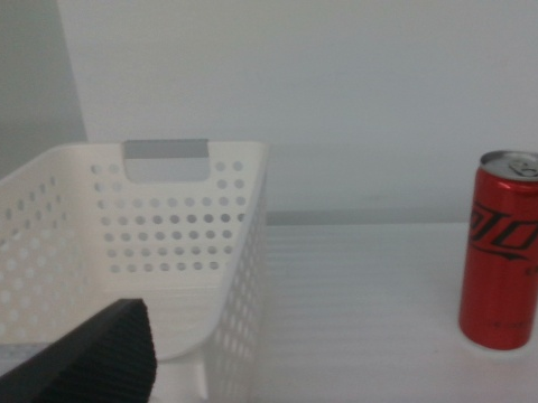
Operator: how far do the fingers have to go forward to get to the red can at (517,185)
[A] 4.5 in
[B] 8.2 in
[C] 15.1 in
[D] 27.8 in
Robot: [B] 8.2 in
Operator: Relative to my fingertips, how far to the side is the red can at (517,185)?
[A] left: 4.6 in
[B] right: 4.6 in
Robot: [B] right: 4.6 in
